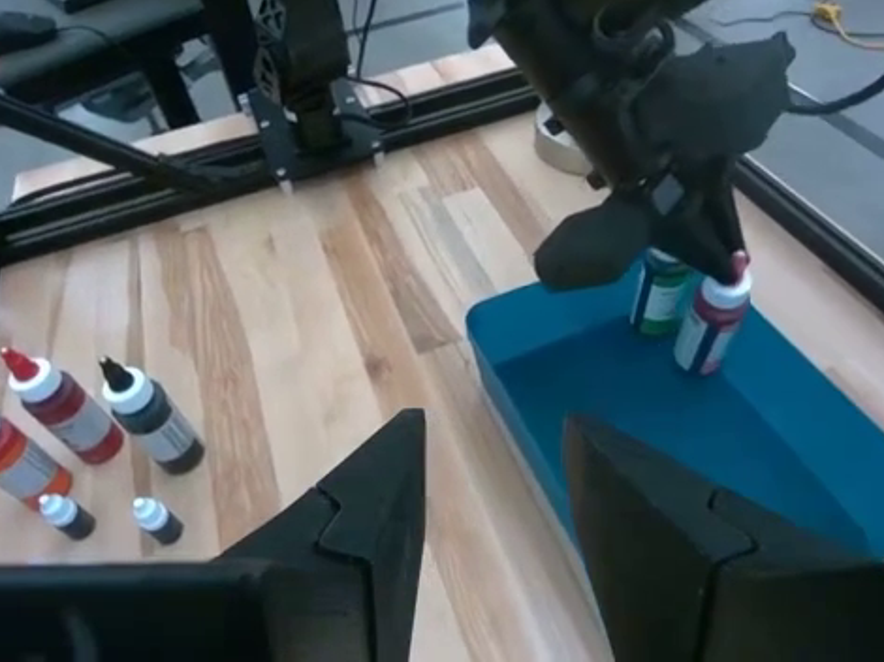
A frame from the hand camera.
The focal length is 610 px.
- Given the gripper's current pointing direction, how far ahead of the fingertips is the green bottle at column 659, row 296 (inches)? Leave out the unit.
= 13.4
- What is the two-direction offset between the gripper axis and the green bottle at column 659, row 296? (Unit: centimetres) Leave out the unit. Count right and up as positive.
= 15.6, -8.2
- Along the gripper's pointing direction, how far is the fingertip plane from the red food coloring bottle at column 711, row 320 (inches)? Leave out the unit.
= 11.1
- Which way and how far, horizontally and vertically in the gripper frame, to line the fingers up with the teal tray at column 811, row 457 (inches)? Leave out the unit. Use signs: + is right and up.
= 9.4, -6.6
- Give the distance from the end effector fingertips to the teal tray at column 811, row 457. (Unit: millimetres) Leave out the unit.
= 386
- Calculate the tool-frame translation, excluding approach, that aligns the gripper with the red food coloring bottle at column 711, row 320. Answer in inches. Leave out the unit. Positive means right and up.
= 6.7, -3.2
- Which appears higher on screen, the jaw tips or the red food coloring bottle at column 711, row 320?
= the red food coloring bottle at column 711, row 320
